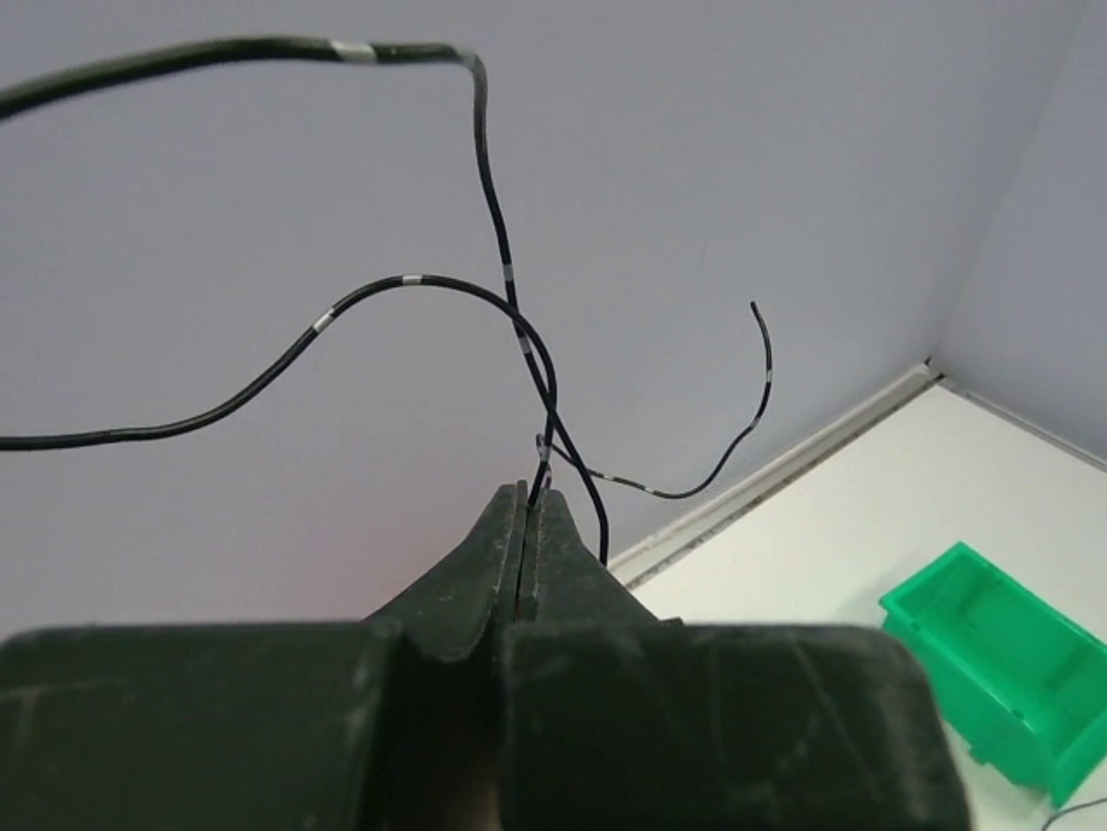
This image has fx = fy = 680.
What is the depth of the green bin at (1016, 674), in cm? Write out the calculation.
Real size ~ 13.3 cm
Opposite edges: (956, 728), (1045, 604)
Apparent size = sqrt((1045 - 956)**2 + (728 - 604)**2) = 153 px
Distance from the camera = focal length * real size / apparent size = 680 * 13.3 / 153 = 59.1 cm
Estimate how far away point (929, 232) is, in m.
0.763
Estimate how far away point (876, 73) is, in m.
0.551
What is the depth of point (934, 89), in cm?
61.4
